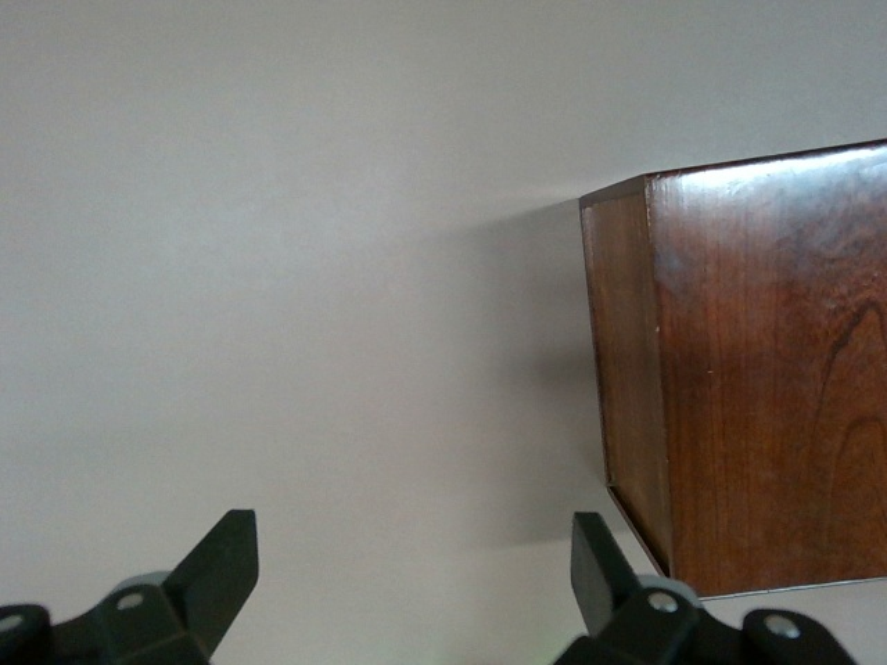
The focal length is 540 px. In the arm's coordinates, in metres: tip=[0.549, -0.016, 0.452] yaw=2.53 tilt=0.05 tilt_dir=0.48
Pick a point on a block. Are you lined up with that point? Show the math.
Block: at (738, 273)
Spot straight below the gripper: (449, 338)
Gap right in the image ≈ 0.218 m
Gap up in the image ≈ 0.074 m
Image right, in the arm's axes = (cos(yaw), sin(yaw)) = (cos(2.53), sin(2.53)) = (-0.819, 0.574)
Image up, in the arm's axes = (-sin(yaw), cos(yaw)) = (-0.574, -0.819)
Move = gap right * image right + gap up * image up = 0.218 * (-0.819, 0.574) + 0.074 * (-0.574, -0.819) = (-0.221, 0.065) m
Goal = tip + move = (0.549, -0.016) + (-0.221, 0.065) = (0.328, 0.049) m
Distance to move = sqrt((-0.221)^2 + 0.065^2) = 0.230 m
Lined up (within 0.02 m)? 0.230 >= 0.02, so no
